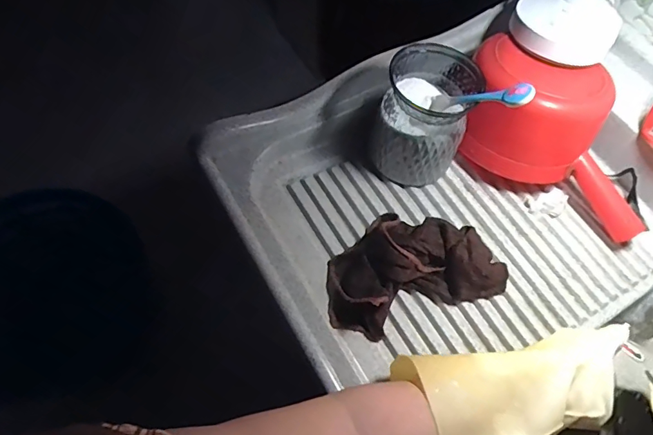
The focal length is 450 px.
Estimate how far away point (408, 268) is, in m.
0.445
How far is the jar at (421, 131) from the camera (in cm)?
51.2
